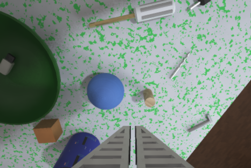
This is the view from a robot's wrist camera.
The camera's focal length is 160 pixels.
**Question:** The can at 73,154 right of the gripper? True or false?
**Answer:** False

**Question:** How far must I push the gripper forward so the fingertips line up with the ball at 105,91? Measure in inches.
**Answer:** About 5.9 inches.

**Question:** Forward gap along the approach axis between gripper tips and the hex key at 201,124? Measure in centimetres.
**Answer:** 20.7 centimetres forward.

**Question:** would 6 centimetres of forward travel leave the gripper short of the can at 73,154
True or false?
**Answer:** True

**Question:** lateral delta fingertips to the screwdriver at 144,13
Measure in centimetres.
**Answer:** 1.8 centimetres right, more or less.

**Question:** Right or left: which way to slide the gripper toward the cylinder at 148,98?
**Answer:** Easy: right.

